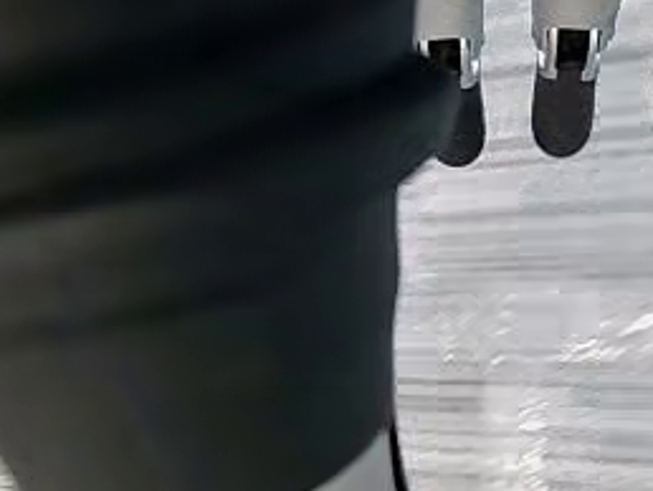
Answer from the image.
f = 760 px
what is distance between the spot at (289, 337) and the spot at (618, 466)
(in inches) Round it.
approx 20 inches
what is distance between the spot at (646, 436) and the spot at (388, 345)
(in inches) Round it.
approx 19 inches
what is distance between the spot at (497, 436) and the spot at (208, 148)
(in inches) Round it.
approx 22 inches
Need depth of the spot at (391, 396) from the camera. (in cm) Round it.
Close to 7 centimetres.
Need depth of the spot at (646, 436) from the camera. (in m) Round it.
The depth is 0.50 metres.
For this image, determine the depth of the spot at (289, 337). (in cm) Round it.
It's about 6 centimetres away.
